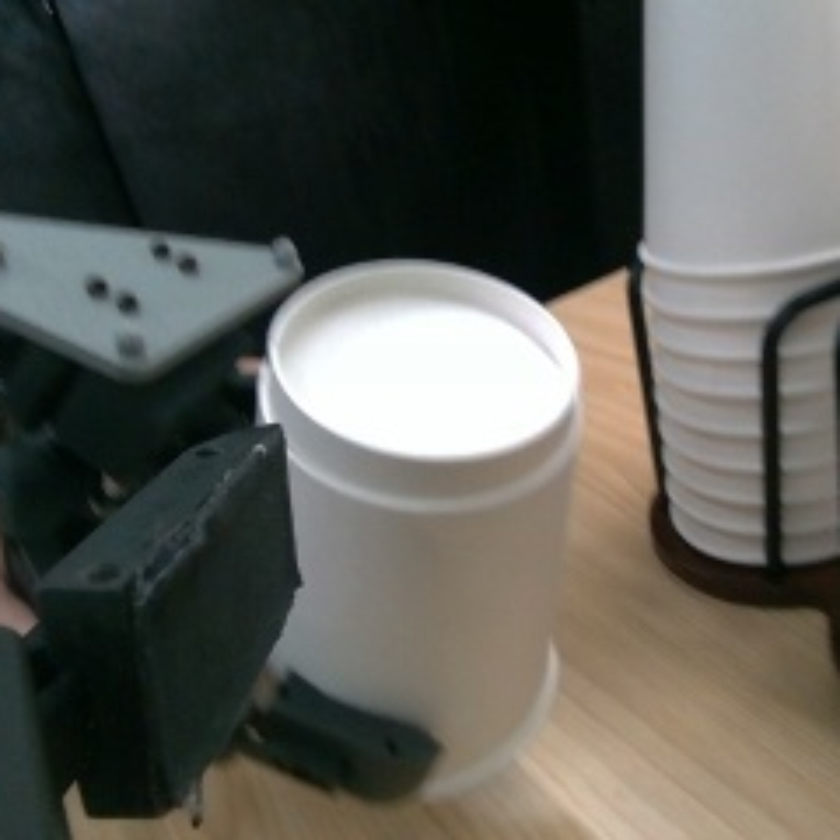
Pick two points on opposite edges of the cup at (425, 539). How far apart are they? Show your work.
Real span ≈ 12.5 cm
Opposite edges: (425, 264), (425, 796)
Apparent span = 796 − 264 = 532 px
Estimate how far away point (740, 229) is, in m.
0.245
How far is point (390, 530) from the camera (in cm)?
13.7
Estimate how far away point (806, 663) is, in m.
0.272
